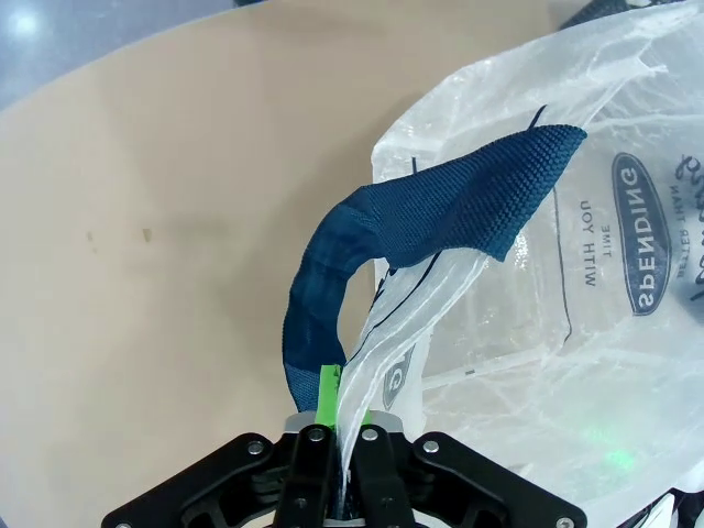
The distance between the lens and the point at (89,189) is 12.9 inches.
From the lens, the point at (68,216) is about 12.7 inches away.
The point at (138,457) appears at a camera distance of 13.1 inches.
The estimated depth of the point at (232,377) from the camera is 14.1 inches.
